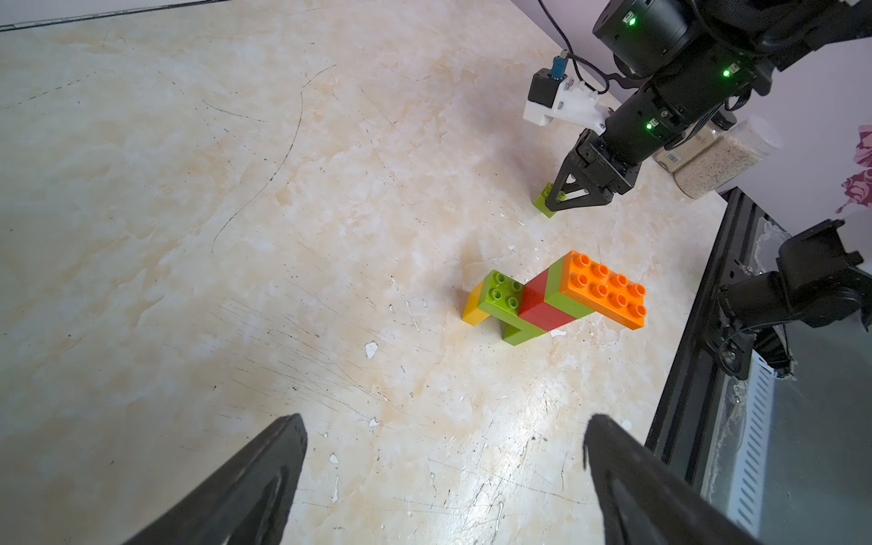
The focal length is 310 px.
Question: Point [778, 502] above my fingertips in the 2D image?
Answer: no

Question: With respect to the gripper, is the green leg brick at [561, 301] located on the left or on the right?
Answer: right

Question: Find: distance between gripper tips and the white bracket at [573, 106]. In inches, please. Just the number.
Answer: 13.7

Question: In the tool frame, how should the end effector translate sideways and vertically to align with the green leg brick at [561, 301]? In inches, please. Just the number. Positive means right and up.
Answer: (3.6, -1.5)

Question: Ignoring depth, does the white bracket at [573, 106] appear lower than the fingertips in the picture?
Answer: no

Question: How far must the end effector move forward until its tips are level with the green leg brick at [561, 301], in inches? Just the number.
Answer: 5.0

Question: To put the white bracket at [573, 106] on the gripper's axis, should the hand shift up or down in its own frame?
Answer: up

